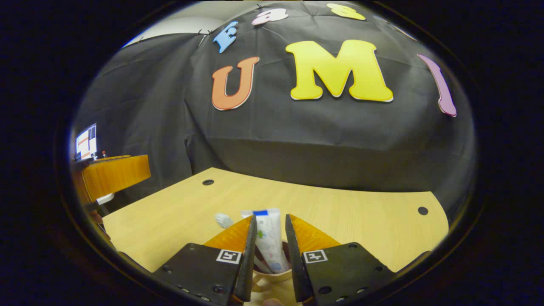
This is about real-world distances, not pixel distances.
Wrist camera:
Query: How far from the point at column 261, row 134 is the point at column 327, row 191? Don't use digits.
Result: Thirty-four centimetres.
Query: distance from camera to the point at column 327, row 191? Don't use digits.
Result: Forty-two centimetres.
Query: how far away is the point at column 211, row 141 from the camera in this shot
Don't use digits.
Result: Sixty-seven centimetres.
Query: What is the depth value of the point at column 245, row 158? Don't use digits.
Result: Fifty-nine centimetres.
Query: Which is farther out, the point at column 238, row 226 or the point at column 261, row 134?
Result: The point at column 261, row 134.
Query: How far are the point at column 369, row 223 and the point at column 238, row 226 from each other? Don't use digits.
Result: Thirty-two centimetres.
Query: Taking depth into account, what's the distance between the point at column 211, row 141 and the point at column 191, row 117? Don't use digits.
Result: Twenty-five centimetres.
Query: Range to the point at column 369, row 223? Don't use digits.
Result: Twenty-four centimetres.
